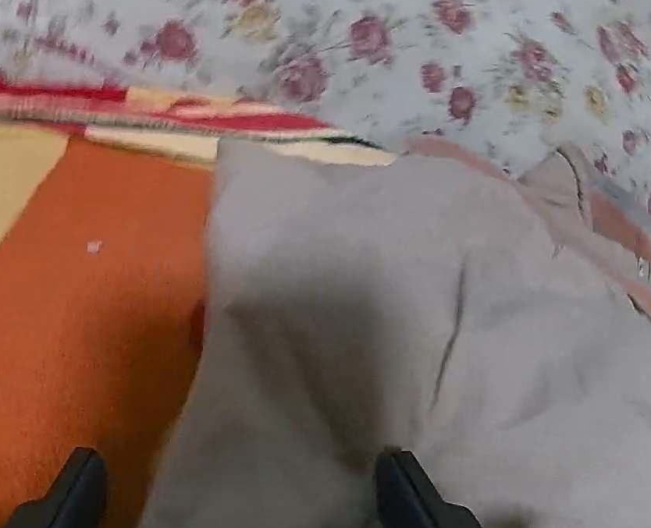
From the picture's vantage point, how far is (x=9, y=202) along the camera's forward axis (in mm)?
173

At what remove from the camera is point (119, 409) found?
0.124 meters

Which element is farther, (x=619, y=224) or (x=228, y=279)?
(x=619, y=224)

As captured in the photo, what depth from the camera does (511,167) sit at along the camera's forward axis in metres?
0.302

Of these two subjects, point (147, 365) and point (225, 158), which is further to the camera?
point (225, 158)

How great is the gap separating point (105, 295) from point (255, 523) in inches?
3.88

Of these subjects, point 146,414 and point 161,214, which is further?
point 161,214

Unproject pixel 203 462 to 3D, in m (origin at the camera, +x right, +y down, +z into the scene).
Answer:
(-0.027, 0.045, 0.100)

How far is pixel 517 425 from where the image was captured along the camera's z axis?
0.436ft

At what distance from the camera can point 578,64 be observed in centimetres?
28.8

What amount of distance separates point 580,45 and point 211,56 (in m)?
0.251

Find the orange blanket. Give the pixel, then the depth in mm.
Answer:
[30,331], 132 mm

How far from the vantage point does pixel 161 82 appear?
259 millimetres

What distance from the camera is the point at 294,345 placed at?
5.25 inches

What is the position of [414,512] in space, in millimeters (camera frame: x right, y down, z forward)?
(20, 49, 88)

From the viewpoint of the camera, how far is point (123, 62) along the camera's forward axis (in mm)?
251

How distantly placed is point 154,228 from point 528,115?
245 mm

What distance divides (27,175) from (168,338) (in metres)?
0.117
